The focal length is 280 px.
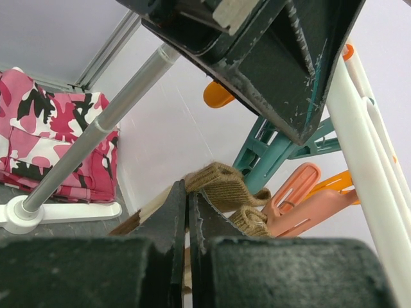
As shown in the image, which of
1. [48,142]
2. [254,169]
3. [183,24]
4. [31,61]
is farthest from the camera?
[31,61]

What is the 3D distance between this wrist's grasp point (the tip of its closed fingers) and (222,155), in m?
0.39

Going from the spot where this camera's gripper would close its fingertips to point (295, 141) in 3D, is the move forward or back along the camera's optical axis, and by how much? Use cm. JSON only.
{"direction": "back", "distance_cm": 2.1}

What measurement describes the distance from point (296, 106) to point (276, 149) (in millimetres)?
31

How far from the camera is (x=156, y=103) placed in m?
0.64

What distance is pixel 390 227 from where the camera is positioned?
0.12 meters

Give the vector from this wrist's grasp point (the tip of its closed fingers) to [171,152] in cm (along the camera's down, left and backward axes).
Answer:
(-2.1, 6.5, -45.3)

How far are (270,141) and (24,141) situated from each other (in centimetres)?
49.7

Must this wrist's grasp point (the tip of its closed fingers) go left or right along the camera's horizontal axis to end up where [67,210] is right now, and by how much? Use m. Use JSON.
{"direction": "left", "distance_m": 0.240}

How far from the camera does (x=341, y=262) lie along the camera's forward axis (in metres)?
0.03

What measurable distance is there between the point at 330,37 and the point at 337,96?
0.03m

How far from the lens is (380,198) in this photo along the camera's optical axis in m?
0.12

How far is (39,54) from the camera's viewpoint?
0.66m

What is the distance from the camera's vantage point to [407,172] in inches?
15.16

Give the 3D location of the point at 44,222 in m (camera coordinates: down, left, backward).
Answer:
(0.117, 0.274, -0.456)

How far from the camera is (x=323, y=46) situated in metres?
0.10

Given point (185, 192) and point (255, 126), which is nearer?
point (185, 192)

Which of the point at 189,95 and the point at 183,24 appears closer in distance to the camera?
the point at 183,24

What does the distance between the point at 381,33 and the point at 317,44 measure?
40.5 centimetres

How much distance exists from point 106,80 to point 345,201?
72.9 centimetres

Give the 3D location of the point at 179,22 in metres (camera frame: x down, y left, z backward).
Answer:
(-0.034, 0.007, -0.071)

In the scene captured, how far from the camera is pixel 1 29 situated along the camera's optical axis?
1.870ft

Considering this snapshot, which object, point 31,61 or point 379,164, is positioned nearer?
point 379,164

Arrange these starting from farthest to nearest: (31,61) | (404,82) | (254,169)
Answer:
1. (31,61)
2. (404,82)
3. (254,169)

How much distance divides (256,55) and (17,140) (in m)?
0.53

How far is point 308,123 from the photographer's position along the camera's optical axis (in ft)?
0.40

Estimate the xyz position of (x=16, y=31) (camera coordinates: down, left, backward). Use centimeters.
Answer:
(-27.1, 41.7, -58.9)
